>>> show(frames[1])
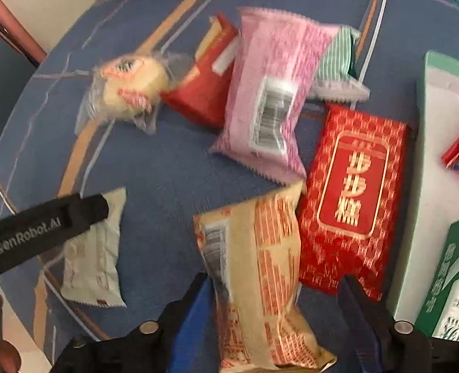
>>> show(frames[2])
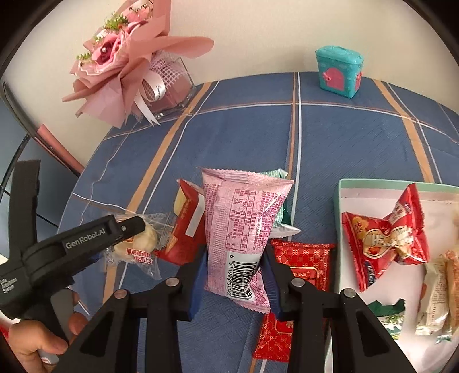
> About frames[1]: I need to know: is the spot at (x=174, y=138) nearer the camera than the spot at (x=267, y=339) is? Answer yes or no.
No
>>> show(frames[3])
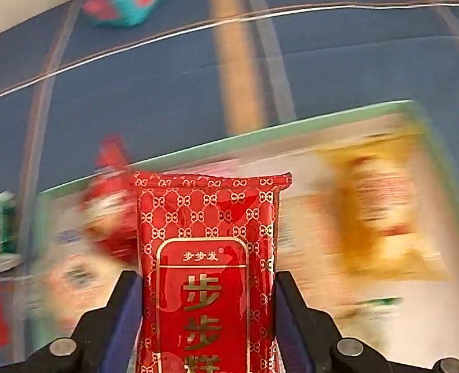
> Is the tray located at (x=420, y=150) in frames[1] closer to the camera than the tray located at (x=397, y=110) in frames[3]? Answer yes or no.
Yes
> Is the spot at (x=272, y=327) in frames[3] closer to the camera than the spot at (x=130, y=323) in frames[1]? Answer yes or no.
Yes
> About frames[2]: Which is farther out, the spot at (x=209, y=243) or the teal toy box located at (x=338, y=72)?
The teal toy box located at (x=338, y=72)
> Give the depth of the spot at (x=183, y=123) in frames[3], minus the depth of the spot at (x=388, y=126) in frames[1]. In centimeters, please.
17.8 cm
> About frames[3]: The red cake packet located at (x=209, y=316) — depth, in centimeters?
10.7 cm
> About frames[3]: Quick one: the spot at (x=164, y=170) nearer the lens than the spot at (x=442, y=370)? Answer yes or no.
No
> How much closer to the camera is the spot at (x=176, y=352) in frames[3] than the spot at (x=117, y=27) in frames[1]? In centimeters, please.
18.0 cm
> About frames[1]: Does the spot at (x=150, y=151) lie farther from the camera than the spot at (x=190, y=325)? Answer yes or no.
Yes
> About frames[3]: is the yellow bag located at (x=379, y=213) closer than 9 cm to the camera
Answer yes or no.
No
